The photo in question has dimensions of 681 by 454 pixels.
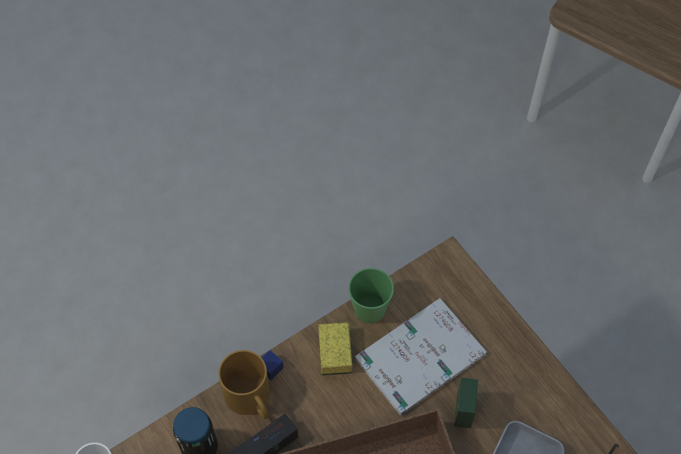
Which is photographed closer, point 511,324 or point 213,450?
point 213,450

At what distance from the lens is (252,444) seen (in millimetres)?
1944

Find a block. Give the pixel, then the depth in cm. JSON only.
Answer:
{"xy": [272, 364], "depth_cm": 203.5}

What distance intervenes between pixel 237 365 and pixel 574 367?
3.763 feet

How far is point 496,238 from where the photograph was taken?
119.00 inches

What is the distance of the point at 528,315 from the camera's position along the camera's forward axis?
2906 millimetres

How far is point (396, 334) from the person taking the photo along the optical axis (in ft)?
6.849

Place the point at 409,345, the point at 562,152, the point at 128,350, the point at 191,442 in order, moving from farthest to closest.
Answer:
the point at 562,152 > the point at 128,350 > the point at 409,345 > the point at 191,442

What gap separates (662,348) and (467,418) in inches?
42.86

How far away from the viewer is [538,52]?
131.82 inches

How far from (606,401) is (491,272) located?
0.460 metres

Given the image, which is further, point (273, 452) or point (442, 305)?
point (442, 305)

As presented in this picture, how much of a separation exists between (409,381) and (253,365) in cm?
29.6

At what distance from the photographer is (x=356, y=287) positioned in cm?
209.2

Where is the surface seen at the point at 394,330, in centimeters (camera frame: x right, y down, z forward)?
(10.4, 20.0, 209.2)

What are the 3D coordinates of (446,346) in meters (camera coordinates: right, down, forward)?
(0.204, 0.230, 2.075)

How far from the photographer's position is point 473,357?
206.4 cm

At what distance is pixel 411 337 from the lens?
6.840 feet

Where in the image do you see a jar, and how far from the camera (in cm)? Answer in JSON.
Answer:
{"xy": [194, 432], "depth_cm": 187.4}
